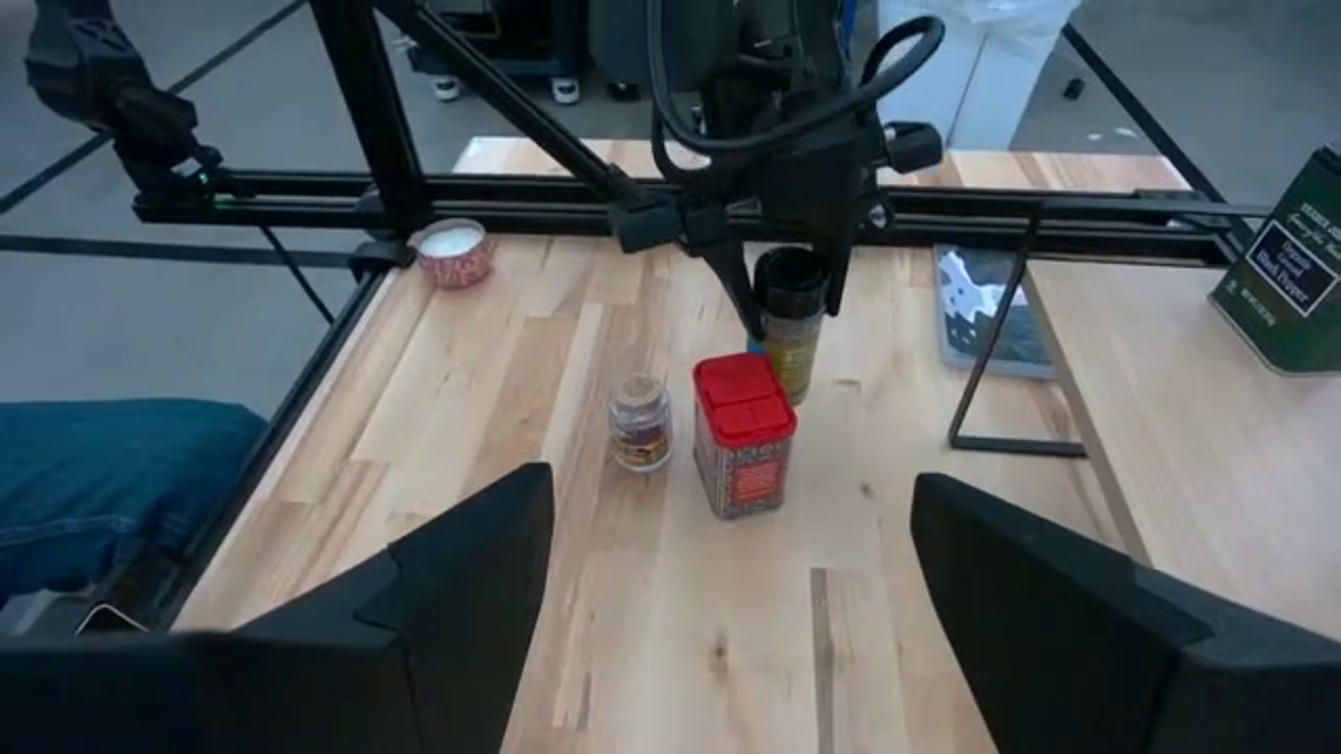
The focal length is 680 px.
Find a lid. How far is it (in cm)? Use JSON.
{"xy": [742, 398], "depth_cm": 38.5}
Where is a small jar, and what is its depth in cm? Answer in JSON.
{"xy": [640, 401], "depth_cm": 41.5}
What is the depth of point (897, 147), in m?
0.359
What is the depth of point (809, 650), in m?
0.369
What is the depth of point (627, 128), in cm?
235.2
